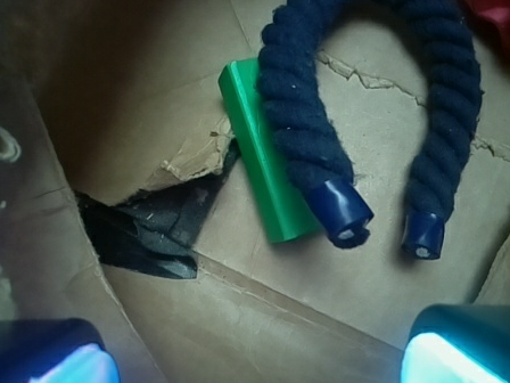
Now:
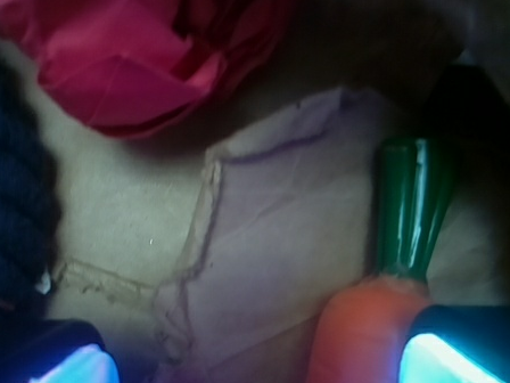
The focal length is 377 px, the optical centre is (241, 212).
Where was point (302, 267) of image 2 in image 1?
out of view
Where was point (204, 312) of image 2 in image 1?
out of view
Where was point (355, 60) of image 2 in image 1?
out of view
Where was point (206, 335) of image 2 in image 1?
out of view
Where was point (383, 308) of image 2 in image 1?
out of view
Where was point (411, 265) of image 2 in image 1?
out of view
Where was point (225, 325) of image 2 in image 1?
out of view
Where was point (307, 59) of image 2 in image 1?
out of view
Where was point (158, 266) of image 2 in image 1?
out of view
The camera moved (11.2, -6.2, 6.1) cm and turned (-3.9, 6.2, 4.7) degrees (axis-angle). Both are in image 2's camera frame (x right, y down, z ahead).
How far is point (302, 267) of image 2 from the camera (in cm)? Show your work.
In image 1: out of view, so can't triangulate
Estimated depth ≈ 9.2 cm
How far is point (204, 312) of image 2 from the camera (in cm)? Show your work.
In image 1: out of view, so can't triangulate
Estimated depth ≈ 8.9 cm
